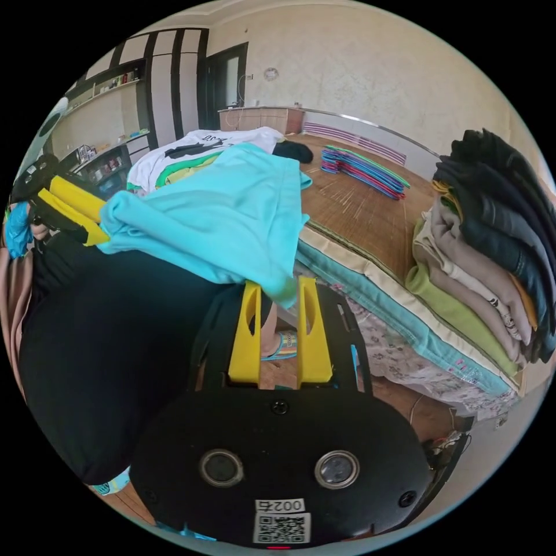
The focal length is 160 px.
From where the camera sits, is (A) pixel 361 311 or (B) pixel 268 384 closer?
(A) pixel 361 311

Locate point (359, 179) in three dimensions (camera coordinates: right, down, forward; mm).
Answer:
(360, -452, 590)

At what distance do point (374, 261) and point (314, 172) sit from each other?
0.468 meters

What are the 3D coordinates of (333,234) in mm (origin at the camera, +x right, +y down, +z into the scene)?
(111, -95, 315)

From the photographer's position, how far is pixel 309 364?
2.51 inches

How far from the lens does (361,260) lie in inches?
11.14

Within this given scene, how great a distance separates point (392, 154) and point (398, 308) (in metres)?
2.293

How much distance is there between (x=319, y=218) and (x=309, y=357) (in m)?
0.334

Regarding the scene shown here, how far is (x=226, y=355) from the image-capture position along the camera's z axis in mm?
66

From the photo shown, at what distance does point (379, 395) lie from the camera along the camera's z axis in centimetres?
62.9

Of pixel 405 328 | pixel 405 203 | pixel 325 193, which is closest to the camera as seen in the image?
pixel 405 328

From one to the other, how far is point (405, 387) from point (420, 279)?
894 millimetres

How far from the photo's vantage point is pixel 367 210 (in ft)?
1.348

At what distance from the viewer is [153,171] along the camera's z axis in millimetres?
461

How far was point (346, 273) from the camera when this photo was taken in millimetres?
282

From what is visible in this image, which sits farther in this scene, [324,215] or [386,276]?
[324,215]

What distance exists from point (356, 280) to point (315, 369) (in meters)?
0.254

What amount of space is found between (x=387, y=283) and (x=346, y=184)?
0.449 metres

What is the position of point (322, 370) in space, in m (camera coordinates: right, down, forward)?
(0.018, 0.039, 0.061)

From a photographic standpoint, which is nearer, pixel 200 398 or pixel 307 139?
pixel 200 398

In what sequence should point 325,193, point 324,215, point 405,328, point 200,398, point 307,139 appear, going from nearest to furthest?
point 200,398 → point 405,328 → point 324,215 → point 325,193 → point 307,139

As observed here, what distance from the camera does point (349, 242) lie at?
0.308m

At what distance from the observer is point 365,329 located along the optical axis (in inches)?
13.59
